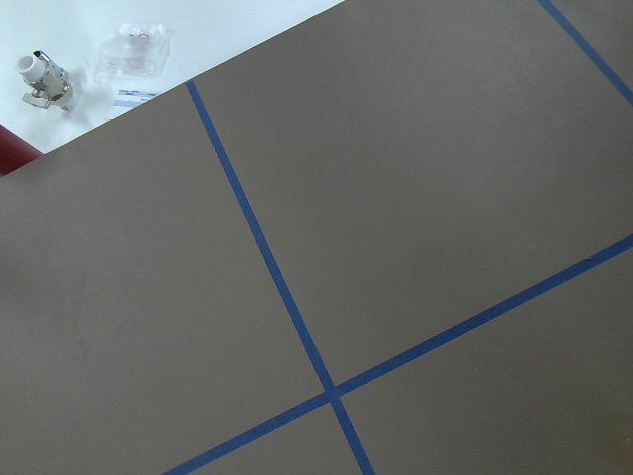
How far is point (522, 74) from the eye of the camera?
50.0 cm

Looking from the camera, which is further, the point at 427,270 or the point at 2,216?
the point at 2,216

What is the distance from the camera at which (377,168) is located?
494 mm

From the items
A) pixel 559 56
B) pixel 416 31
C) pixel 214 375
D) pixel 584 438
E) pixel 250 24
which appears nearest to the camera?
pixel 584 438

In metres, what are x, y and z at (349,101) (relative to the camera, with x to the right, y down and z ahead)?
(0.037, -0.153, 0.524)

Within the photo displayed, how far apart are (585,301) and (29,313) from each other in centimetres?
56.5

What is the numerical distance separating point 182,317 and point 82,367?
116 millimetres

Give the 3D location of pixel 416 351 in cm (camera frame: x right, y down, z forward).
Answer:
(9.3, 10.6, 43.2)

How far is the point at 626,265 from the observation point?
426 mm

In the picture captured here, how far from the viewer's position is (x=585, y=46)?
0.498 m

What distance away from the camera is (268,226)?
493mm

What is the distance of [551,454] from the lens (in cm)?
39.0

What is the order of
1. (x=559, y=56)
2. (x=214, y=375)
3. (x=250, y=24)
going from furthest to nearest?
(x=250, y=24), (x=559, y=56), (x=214, y=375)

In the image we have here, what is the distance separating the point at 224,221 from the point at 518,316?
0.308m

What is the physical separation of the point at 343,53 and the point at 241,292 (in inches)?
11.79

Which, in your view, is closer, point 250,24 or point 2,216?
point 2,216

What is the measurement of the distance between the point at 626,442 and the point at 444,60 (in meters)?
0.409

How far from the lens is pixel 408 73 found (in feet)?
1.715

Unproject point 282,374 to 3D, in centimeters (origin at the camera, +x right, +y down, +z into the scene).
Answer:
(-3.2, 13.1, 44.5)

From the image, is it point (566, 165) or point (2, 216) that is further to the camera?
point (2, 216)

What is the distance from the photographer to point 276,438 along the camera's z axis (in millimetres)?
428

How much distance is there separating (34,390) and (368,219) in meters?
0.388

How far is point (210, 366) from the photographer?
45.8 cm
